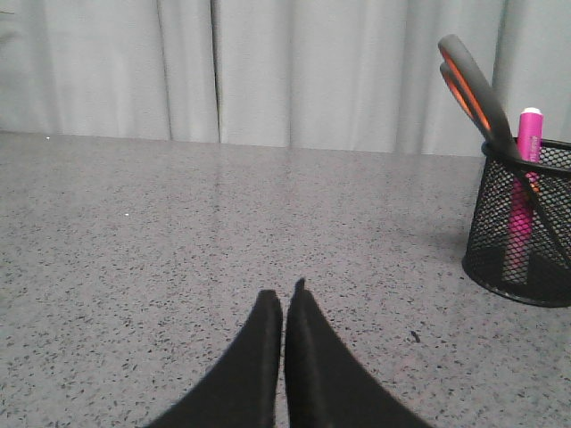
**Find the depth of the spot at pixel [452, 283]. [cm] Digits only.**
32.1

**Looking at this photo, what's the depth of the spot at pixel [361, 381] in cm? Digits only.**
7.3

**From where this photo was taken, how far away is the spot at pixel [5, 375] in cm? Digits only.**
22.0

